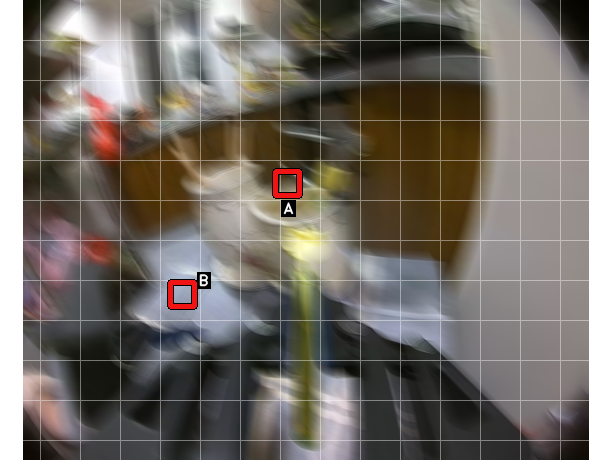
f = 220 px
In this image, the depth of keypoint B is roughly 292 millimetres.
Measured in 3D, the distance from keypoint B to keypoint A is 1170 millimetres.
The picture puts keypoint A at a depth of 1383 millimetres.
